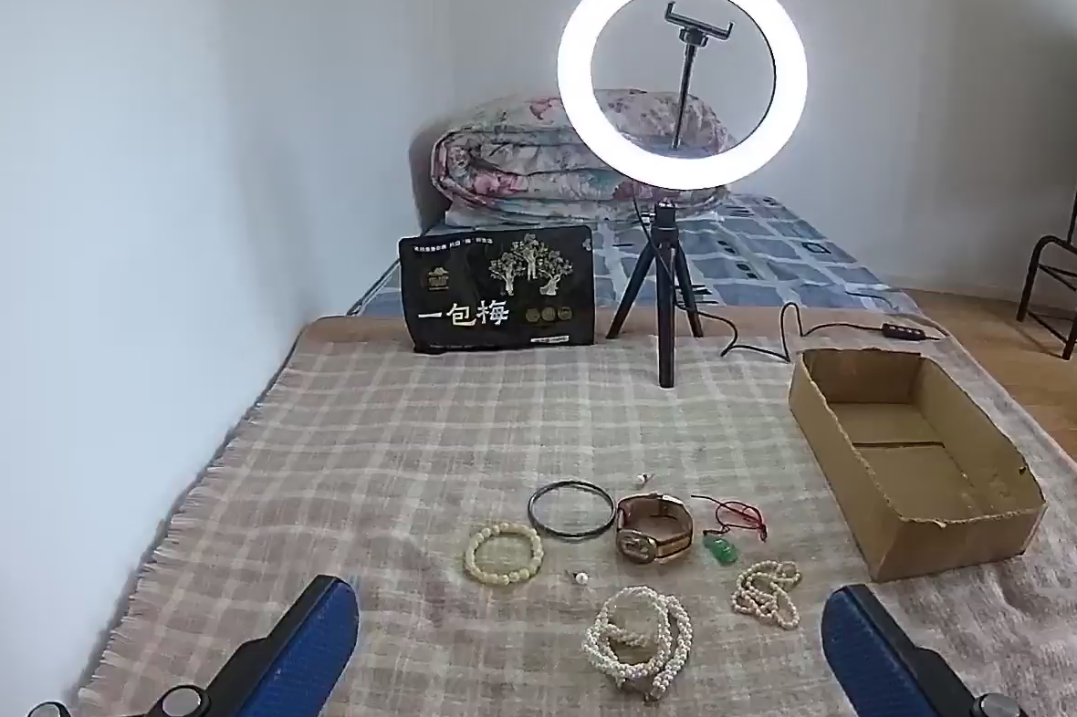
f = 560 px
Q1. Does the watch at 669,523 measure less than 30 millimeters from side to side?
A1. No.

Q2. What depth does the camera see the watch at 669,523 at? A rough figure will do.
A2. 43 centimeters.

